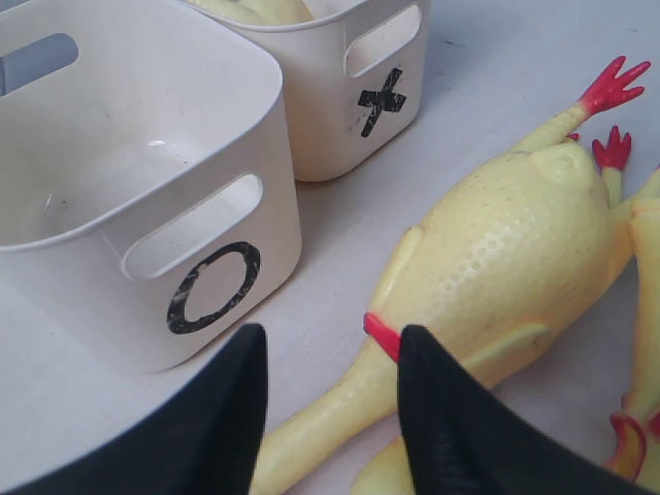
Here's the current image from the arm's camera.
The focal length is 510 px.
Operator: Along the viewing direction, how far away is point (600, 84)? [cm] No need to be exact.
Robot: around 30 centimeters
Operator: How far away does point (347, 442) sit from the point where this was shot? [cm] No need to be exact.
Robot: around 28 centimeters
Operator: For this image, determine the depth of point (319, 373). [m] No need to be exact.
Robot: around 0.31 meters
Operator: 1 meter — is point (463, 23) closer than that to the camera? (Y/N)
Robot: Y
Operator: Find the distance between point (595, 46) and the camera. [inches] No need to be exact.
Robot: around 20 inches
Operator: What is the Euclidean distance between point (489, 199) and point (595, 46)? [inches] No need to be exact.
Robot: around 15 inches
